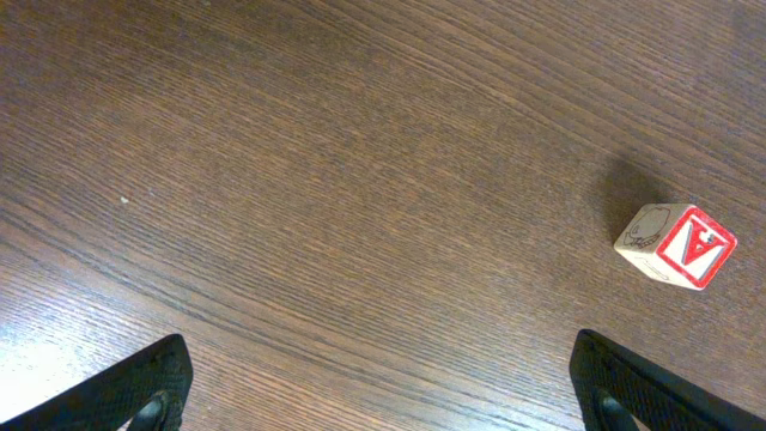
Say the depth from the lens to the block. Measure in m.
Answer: about 0.177 m
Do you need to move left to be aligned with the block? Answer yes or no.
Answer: no
